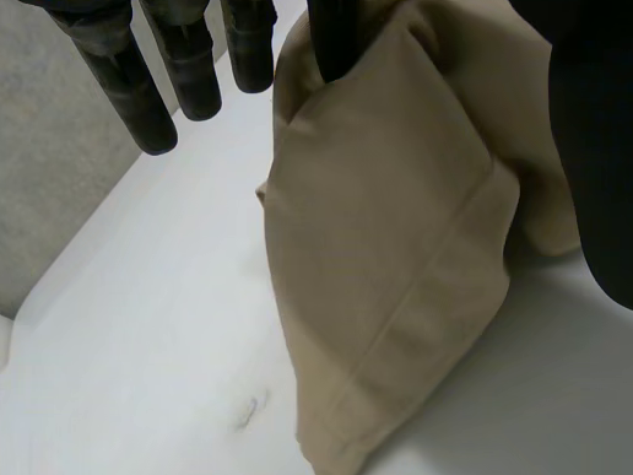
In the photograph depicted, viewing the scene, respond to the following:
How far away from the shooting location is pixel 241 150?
45.8cm

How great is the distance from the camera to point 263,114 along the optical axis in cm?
48.1

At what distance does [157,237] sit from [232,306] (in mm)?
202

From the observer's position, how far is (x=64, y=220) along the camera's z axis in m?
0.719

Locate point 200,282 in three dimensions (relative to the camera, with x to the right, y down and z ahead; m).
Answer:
(-0.084, 0.033, 0.354)

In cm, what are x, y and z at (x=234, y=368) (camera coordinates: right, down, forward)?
(-4.5, 7.3, 26.6)

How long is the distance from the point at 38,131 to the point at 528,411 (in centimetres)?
70.7

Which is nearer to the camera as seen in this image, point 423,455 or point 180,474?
point 423,455

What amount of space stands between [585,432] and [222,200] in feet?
1.097

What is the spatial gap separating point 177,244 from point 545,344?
33.7 centimetres

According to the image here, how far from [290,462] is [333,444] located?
0.118 feet

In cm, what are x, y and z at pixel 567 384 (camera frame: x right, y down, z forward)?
(8.1, 4.8, 14.8)

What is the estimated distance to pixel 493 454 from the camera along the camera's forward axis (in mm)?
151

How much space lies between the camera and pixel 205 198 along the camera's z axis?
1.476 ft

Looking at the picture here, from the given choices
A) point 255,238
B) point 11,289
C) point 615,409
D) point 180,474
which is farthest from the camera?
point 11,289

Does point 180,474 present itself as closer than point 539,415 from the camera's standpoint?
No

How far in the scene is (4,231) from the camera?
68.6 centimetres

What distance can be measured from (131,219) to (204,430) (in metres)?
0.372

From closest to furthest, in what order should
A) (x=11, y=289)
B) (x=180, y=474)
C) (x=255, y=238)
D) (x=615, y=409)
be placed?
(x=615, y=409) < (x=180, y=474) < (x=255, y=238) < (x=11, y=289)

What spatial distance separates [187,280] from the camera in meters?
0.372

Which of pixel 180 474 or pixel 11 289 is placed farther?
pixel 11 289

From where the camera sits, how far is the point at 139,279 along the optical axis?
441mm

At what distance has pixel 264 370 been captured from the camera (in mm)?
248
